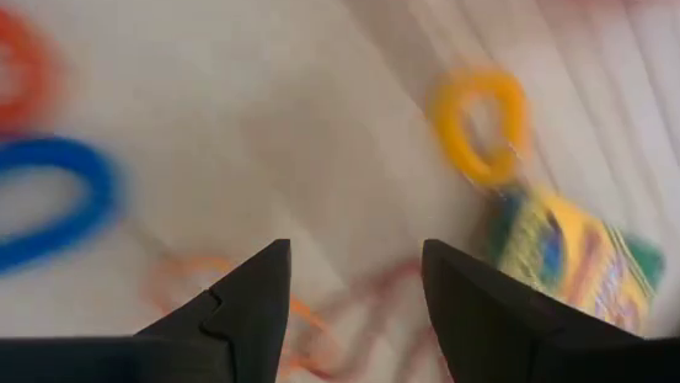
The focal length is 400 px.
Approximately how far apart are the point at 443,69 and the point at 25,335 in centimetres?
19.1

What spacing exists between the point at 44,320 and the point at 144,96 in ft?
0.28

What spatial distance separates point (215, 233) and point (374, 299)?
0.248 ft

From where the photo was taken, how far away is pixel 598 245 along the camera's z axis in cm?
19.0

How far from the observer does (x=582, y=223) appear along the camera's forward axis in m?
0.19

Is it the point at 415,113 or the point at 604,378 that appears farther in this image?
the point at 415,113

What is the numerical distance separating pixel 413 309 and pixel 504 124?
0.313ft

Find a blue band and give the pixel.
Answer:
(20, 203)

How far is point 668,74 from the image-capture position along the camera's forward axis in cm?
23.6

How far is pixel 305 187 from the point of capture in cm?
16.2

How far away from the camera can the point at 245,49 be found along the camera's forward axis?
148mm

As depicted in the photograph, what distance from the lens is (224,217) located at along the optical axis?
151 mm

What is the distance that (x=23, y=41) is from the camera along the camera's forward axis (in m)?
0.12

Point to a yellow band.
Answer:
[478,124]

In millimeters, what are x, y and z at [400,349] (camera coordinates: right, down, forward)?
(28, 73, 187)

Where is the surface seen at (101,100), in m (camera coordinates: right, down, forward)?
(-0.081, -0.031, 0.132)

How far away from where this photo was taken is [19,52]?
0.391ft

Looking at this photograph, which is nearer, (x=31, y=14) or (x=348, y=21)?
(x=31, y=14)

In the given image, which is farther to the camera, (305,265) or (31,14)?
(305,265)
